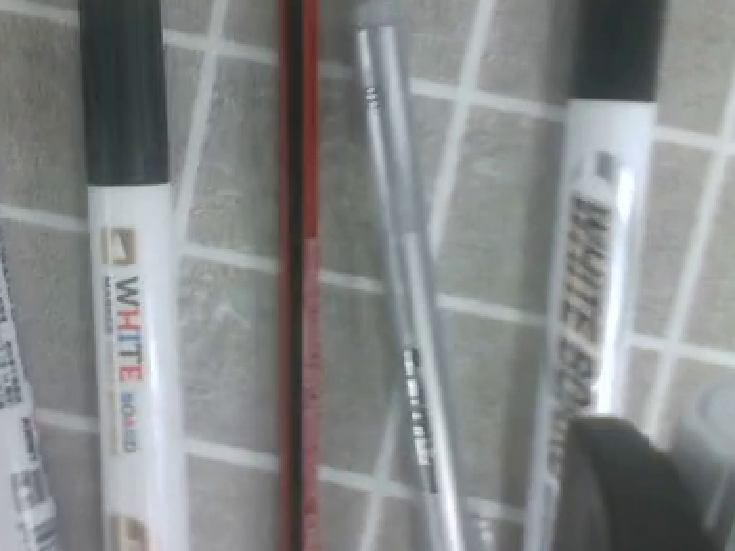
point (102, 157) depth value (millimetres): 208
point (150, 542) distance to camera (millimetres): 222
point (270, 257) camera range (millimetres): 226
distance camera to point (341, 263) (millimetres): 226
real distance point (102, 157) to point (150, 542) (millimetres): 75
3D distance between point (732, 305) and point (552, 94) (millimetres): 53
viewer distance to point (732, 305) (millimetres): 228
